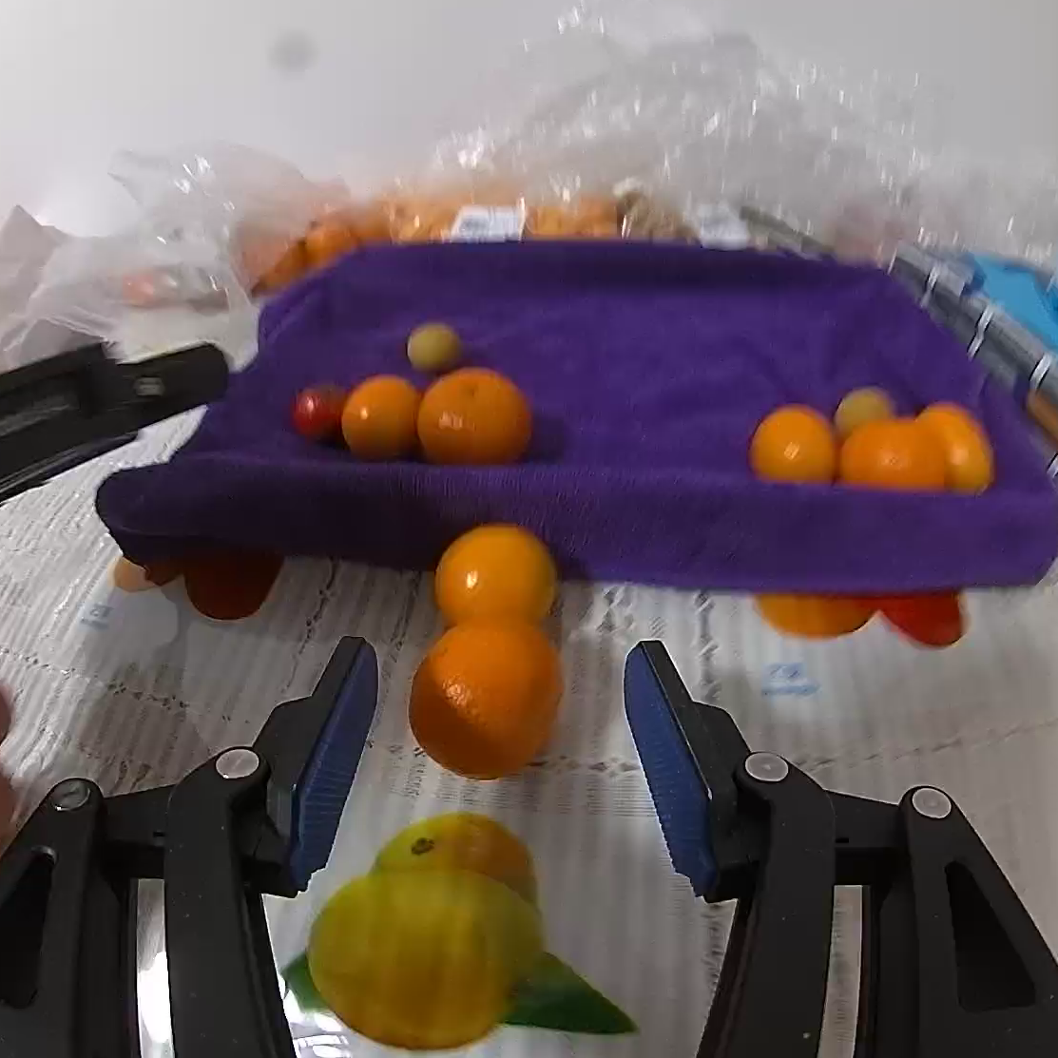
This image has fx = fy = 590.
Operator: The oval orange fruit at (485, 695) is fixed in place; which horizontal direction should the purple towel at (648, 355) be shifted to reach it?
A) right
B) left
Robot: B)
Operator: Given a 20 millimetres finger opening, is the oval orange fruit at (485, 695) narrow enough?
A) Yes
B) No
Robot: B)
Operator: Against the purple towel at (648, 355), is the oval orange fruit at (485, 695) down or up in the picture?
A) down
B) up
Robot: A)
